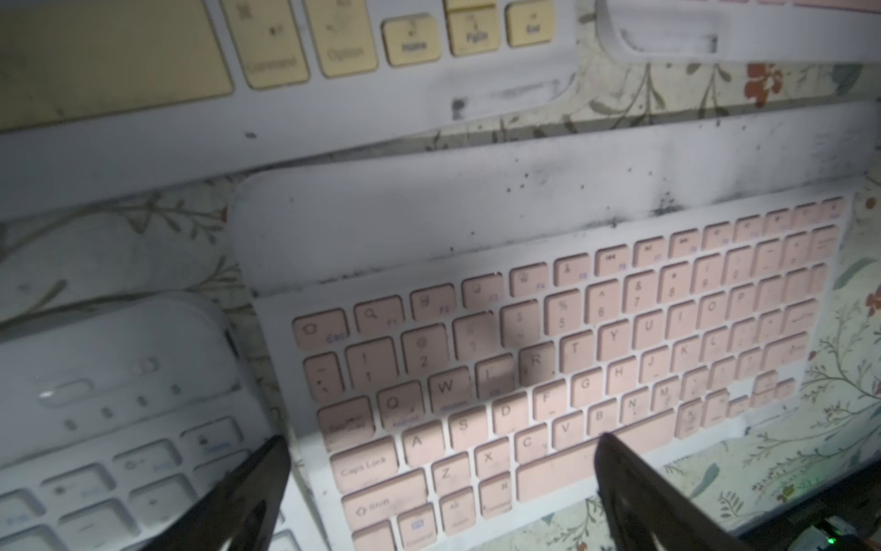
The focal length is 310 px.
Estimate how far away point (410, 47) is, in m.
0.077
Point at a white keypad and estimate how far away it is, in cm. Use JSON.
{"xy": [160, 502], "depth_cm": 9.6}
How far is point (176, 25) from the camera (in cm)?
6.5
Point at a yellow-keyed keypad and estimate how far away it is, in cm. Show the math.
Pixel: (261, 19)
Endpoints: (236, 49), (297, 30)
Apparent size = sqrt((297 - 236)^2 + (49 - 30)^2) = 64 px
Real size ≈ 1.4 cm
Depth = focal length * real size / apparent size = 310 * 1.4 / 64 = 6.8 cm
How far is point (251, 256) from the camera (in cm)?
8.4
